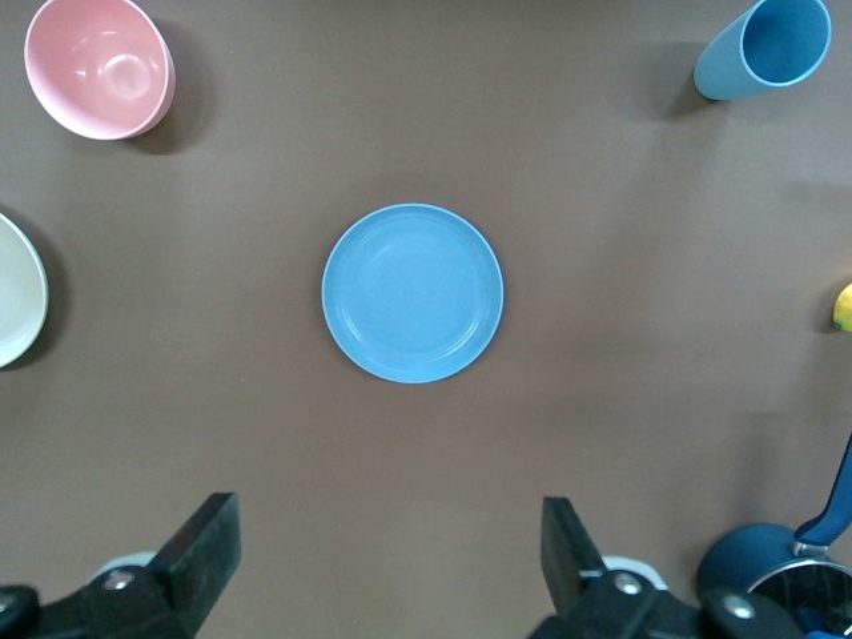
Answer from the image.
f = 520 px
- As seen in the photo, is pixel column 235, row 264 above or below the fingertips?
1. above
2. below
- 1
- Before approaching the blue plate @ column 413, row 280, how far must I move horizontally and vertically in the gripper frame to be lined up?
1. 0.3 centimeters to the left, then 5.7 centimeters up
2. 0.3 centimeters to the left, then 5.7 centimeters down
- 1
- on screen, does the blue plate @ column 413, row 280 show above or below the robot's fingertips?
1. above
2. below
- 1
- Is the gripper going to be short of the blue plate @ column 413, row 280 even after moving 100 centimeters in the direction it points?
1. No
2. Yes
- 1
